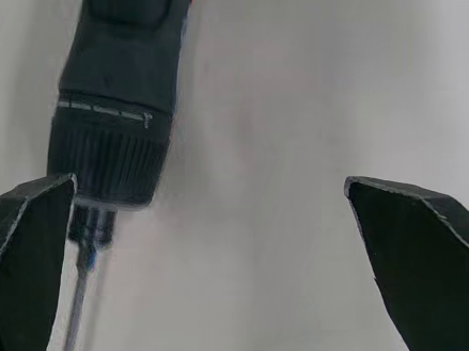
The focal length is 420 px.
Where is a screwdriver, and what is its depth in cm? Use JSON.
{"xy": [112, 121], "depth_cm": 12.2}
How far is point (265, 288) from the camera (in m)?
0.141
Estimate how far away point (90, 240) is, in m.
0.132
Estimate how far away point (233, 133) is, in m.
0.146
